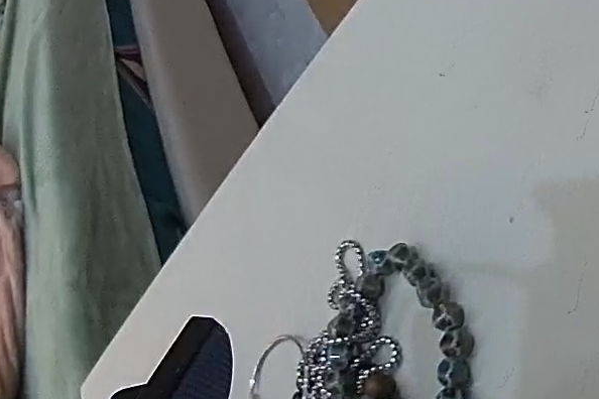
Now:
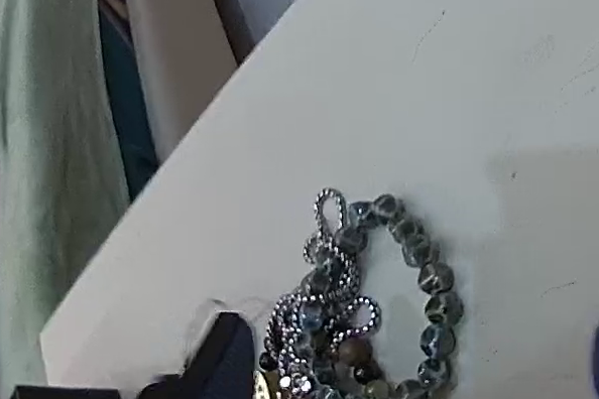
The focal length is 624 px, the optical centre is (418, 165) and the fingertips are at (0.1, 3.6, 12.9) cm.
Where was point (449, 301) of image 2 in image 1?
[461, 336]
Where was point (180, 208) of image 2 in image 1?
[211, 263]
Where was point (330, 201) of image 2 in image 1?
[350, 251]
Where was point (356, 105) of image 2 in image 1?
[370, 159]
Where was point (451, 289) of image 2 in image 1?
[462, 325]
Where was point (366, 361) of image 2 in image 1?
[390, 394]
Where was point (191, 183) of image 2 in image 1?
[221, 239]
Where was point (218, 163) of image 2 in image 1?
[246, 218]
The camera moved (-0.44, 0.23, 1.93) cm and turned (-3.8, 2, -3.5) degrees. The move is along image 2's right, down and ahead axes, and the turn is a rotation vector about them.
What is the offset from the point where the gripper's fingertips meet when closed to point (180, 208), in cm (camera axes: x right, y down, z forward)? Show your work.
Match in image 1: (211, 263)
Lens distortion: too large to triangulate
Depth by eye ≈ 27.6 cm
Right of the camera ≈ -11.1 cm
Down from the camera ≈ 2.0 cm
From the fingertips = (right, down, depth) - fingertips = (-11.1, 2.0, 27.6) - (0.1, 3.6, 12.9) = (-11.2, -1.6, 14.7) cm
If I closed now, would that point be between the fingertips? no
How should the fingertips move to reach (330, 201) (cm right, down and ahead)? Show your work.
Match in image 1: (350, 251)
Lens distortion: small
With the camera's turn undone = (350, 251) rotated by (3.8, -2, 3.5) degrees = (325, 205)
Parallax in x = 325 - 330 = -5 px, too small to triangulate
Depth by eye ≈ 21.9 cm
Right of the camera = (x - centre x) · depth / focal length = (330 - 418) · 21.9 / 624 = -3.1 cm
Down from the camera = (y - centre y) · depth / focal length = (201 - 165) · 21.9 / 624 = 1.3 cm
From the fingertips = (right, down, depth) - fingertips = (-3.1, 1.3, 21.9) - (0.1, 3.6, 12.9) = (-3.2, -2.3, 9.0) cm
If I closed now, would that point be between the fingertips? no
